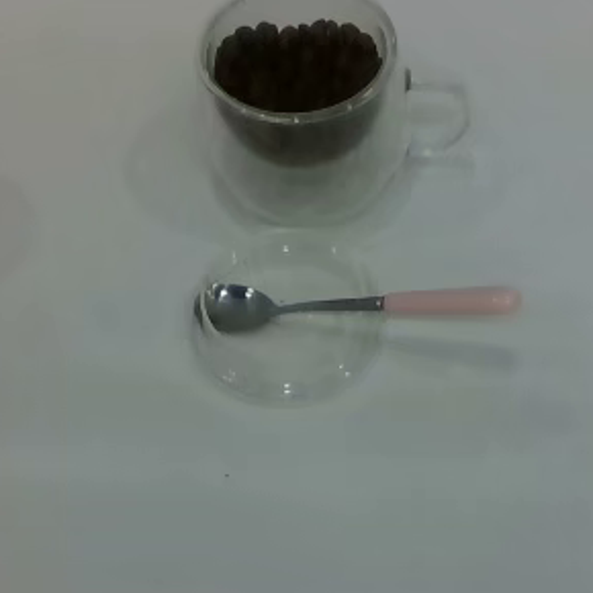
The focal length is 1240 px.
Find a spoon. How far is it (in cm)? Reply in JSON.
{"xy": [238, 309], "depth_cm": 56.9}
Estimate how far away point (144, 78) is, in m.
0.640
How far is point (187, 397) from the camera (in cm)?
54.8
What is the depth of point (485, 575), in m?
0.504
